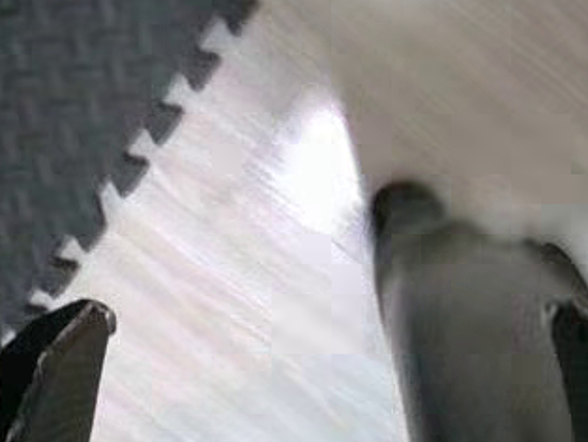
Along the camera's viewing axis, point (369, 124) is 59.8 centimetres out.
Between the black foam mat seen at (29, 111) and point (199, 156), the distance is 14.4 centimetres.
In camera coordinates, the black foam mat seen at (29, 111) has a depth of 61.1 centimetres.
